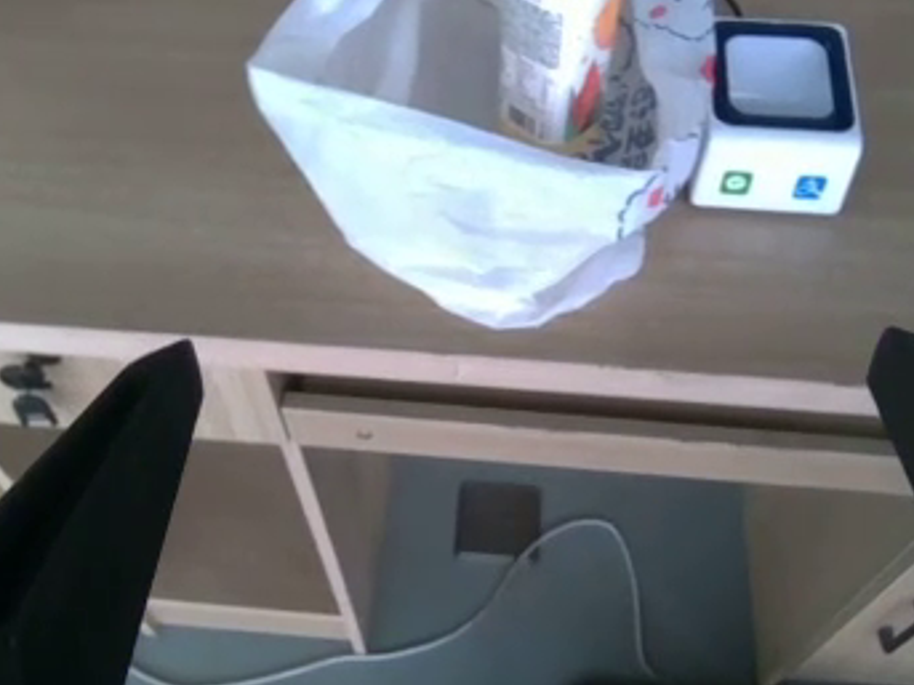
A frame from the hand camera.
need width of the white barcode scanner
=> 8.6 centimetres
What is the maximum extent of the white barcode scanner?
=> 12.1 centimetres
